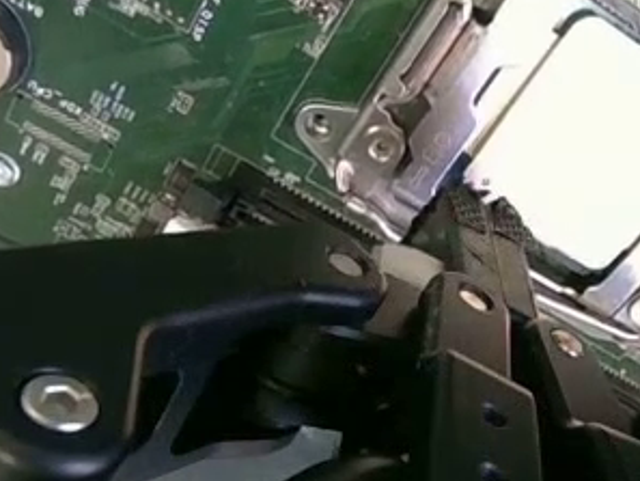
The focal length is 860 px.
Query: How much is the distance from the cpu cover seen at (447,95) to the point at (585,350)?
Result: 2.4 in
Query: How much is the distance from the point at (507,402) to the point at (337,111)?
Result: 3.7 in
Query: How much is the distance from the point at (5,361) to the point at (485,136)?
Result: 4.4 in
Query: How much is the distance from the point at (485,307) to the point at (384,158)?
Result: 2.3 in
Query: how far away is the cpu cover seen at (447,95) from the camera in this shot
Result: 6.4 in
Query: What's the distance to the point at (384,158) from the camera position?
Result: 6.8 in
